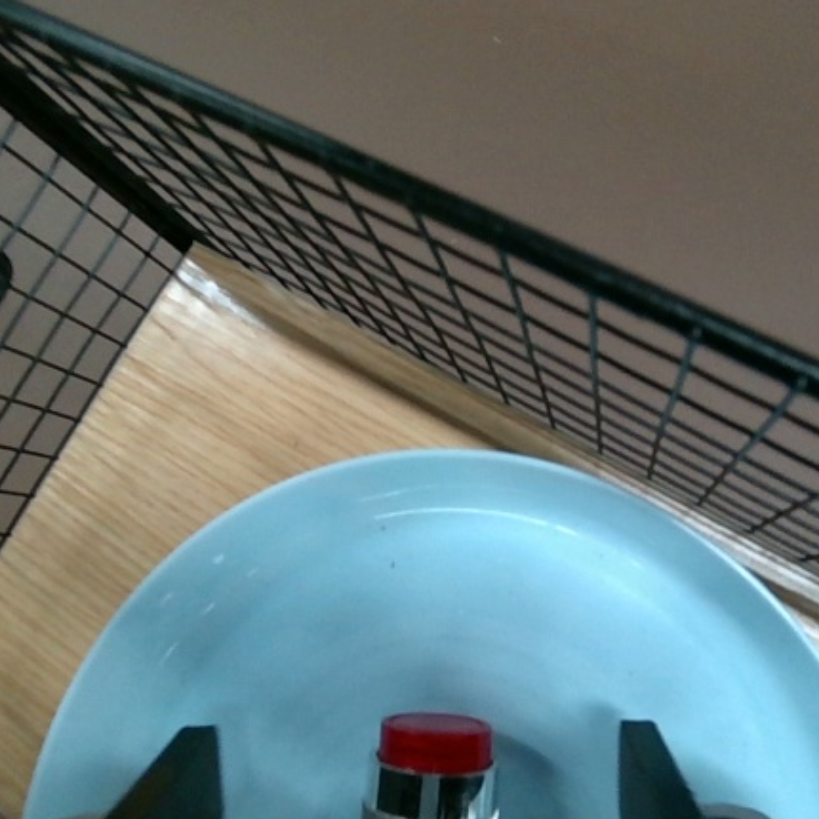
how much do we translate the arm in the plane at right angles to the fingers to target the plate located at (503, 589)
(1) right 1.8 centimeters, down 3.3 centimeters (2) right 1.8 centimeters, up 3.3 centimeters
2
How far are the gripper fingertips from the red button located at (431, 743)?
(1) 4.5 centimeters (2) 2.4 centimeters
2
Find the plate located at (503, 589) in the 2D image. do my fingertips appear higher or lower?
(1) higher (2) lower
2
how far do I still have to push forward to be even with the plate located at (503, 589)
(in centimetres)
1.0 centimeters.
